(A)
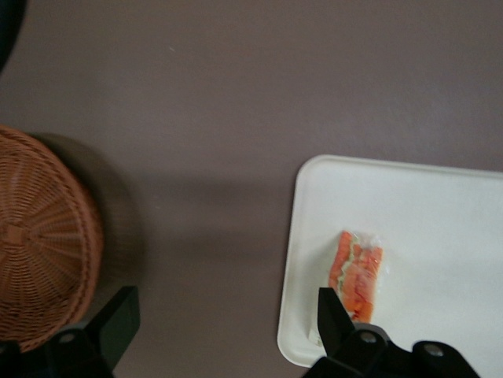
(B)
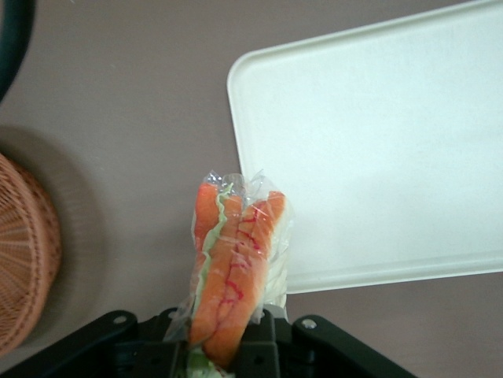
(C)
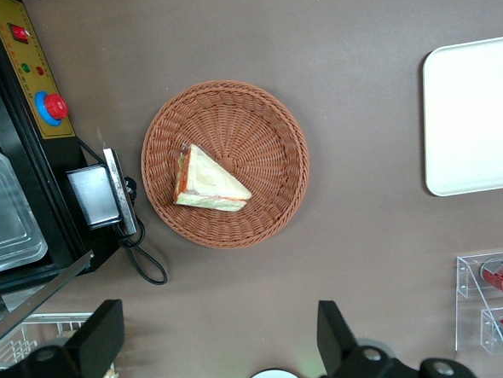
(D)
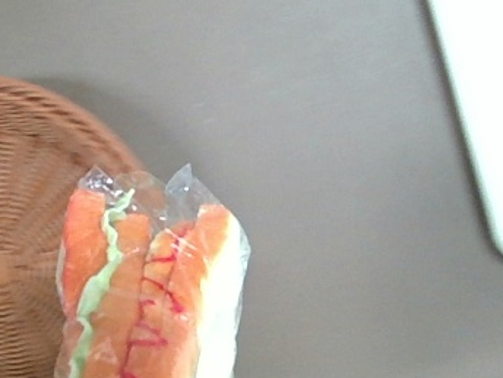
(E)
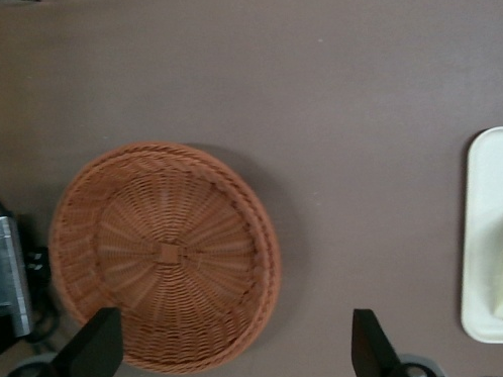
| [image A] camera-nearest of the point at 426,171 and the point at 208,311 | point at 426,171 |
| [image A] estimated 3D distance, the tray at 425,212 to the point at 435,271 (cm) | 7 |
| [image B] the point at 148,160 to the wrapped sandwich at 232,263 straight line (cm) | 28 |
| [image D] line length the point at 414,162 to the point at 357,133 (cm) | 5 |
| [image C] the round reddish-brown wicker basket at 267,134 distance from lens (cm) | 60 |
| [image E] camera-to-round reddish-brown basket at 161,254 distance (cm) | 51 |
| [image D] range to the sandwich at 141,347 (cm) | 11 |
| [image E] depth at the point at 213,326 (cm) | 51 |
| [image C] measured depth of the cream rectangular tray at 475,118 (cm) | 60 |
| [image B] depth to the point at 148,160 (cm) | 36 |
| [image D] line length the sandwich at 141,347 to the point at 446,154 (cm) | 37 |
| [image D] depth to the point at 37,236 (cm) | 42 |
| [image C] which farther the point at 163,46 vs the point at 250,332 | point at 250,332 |
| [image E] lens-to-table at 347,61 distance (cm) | 46 |
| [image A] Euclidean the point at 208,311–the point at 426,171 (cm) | 32 |
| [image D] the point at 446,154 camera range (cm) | 44 |
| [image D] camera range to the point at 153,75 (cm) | 43 |
